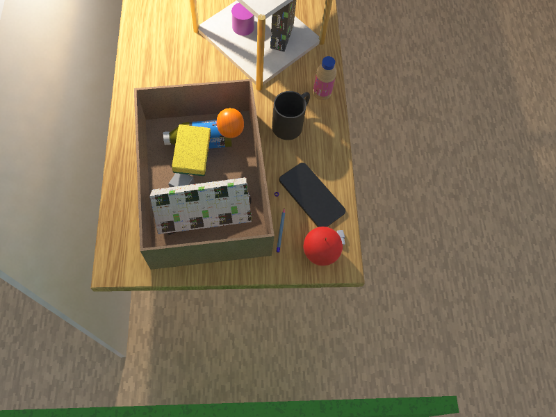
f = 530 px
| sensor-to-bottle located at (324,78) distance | 1.2 meters. |
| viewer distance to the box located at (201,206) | 1.1 meters. |
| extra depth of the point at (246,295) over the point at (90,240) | 0.5 meters. |
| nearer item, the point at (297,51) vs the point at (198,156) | The point at (198,156). |
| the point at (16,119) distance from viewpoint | 1.0 meters. |
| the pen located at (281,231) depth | 1.2 meters. |
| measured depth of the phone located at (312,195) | 1.2 meters. |
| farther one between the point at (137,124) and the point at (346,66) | The point at (346,66). |
